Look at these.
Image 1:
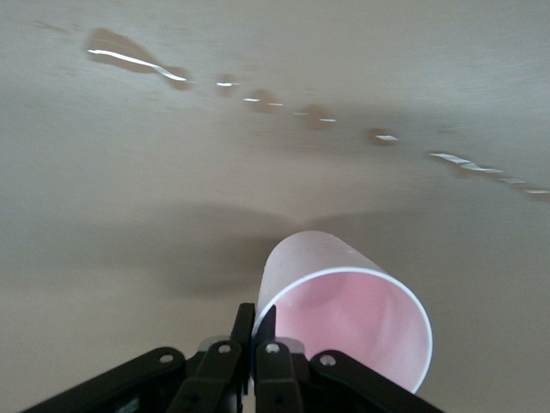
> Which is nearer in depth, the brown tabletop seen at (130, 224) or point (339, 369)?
point (339, 369)
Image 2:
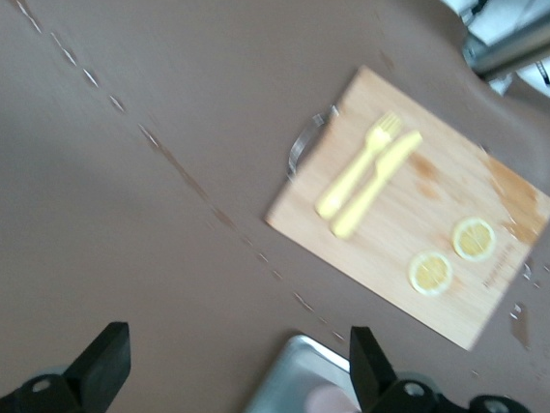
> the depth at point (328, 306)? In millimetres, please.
505
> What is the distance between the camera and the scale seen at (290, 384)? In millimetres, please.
471
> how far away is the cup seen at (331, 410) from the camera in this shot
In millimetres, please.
417
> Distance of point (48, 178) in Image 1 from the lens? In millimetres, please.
230
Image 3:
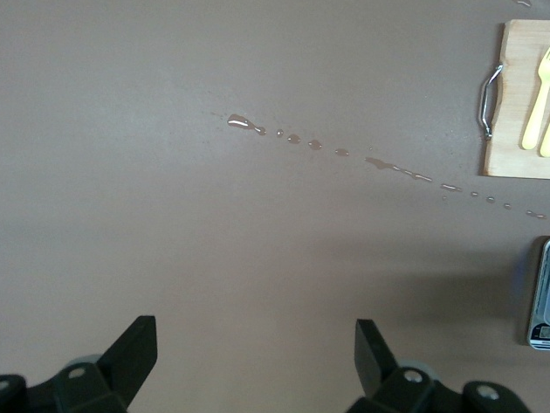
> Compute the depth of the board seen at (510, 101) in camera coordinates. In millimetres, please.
531
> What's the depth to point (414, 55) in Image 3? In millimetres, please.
541
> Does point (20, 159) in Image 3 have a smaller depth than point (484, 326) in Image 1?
no
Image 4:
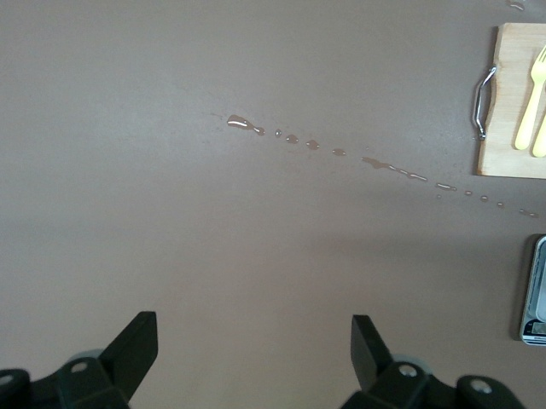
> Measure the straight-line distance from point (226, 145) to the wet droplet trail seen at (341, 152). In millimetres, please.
199
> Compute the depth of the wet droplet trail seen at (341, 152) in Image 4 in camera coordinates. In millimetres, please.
570
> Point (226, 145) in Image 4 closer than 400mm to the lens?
no
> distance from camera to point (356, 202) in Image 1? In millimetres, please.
245
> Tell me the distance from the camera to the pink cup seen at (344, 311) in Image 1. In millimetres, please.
219
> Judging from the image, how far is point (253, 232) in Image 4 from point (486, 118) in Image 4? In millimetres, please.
438
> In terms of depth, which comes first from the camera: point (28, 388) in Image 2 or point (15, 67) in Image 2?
point (28, 388) in Image 2
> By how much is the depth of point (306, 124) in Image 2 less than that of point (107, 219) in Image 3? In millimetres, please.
114
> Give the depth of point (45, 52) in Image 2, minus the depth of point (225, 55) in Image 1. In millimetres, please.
238
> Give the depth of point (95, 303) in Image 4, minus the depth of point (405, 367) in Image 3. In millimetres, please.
518
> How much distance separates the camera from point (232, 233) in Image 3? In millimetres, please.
599
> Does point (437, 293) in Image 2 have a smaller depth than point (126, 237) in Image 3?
yes
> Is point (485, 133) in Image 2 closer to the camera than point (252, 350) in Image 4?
yes
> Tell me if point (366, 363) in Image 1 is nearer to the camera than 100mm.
no
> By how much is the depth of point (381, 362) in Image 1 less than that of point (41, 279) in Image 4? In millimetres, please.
457
